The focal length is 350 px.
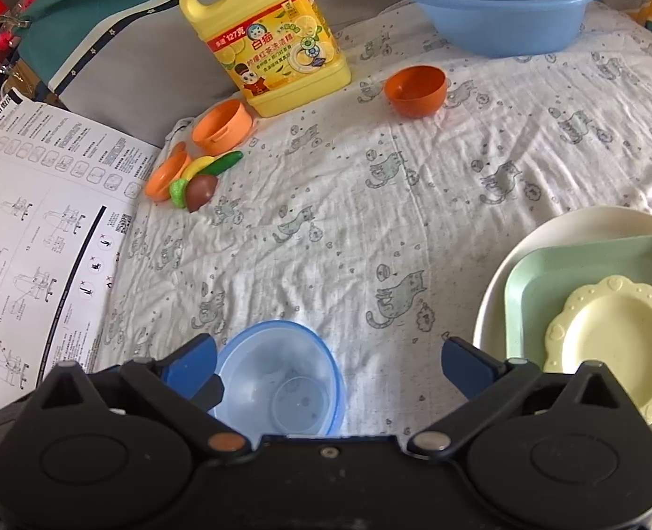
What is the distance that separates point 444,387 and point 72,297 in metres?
0.555

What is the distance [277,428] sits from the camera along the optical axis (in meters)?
0.240

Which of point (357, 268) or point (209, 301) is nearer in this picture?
point (357, 268)

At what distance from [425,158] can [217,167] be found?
277 millimetres

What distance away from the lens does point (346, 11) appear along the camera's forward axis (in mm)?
445

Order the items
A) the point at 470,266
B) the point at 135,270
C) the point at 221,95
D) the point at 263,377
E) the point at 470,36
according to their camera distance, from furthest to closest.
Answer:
the point at 221,95, the point at 135,270, the point at 470,36, the point at 263,377, the point at 470,266

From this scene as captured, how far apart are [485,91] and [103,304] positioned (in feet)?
2.001

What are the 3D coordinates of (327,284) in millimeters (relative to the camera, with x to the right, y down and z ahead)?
(1, 15, 284)

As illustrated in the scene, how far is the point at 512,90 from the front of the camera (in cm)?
29.3

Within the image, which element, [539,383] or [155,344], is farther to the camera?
[155,344]

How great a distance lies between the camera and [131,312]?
401 mm

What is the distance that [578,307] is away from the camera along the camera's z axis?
17.0cm

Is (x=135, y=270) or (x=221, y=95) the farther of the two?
(x=221, y=95)

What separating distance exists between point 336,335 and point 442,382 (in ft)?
0.287

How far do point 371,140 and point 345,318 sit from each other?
0.623 ft

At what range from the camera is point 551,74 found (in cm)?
27.9

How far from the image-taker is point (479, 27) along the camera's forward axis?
0.928ft

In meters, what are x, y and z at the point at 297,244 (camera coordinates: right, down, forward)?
(-0.026, -0.018, 0.321)

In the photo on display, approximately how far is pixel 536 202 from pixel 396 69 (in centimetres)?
25.9

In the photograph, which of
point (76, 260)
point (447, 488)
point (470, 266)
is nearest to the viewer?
point (447, 488)

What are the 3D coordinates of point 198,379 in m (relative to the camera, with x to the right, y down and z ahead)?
(-0.044, 0.040, 0.111)

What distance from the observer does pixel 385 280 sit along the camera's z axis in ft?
0.860

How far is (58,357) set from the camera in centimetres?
41.3
